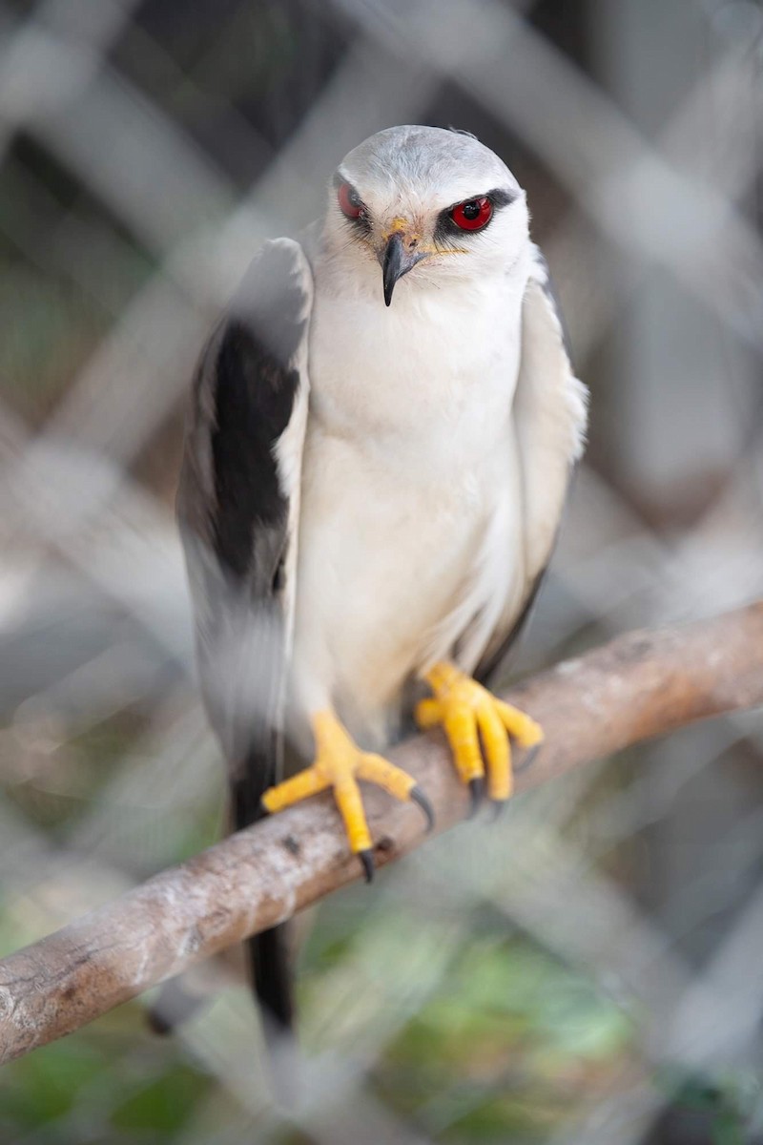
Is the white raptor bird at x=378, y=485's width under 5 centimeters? no
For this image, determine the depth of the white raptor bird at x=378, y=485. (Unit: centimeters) roughly 56.1 centimeters
